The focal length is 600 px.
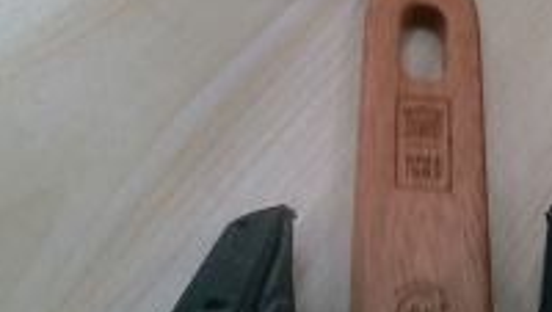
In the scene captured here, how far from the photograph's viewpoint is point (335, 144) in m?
0.124

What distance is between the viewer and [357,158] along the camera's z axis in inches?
4.57

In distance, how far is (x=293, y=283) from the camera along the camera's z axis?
11.0 centimetres

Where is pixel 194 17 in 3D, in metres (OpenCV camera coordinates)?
(-0.017, -0.030, 0.140)

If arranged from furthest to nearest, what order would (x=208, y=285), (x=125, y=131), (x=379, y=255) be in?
(x=125, y=131) > (x=379, y=255) > (x=208, y=285)

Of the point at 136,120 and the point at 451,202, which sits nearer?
the point at 451,202

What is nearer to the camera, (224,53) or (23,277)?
(23,277)

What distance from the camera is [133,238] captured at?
0.117 m

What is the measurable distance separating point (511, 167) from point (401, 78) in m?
0.029

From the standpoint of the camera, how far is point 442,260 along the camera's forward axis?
4.03 inches

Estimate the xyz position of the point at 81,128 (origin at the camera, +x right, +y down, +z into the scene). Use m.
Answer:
(-0.039, -0.005, 0.129)

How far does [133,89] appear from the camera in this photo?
0.133 meters

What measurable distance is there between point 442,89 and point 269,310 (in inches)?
2.47

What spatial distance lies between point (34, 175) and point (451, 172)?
0.081 m

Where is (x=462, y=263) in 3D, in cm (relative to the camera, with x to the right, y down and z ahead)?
(3.3, 1.9, 10.2)

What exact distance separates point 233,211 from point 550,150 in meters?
0.067

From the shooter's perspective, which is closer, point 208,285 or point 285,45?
point 208,285

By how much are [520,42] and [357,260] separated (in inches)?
2.62

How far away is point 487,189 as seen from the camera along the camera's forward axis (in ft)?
0.360

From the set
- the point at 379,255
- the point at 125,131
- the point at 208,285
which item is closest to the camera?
the point at 208,285

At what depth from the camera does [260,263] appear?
3.16 inches

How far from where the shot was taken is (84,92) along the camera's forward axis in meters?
0.133
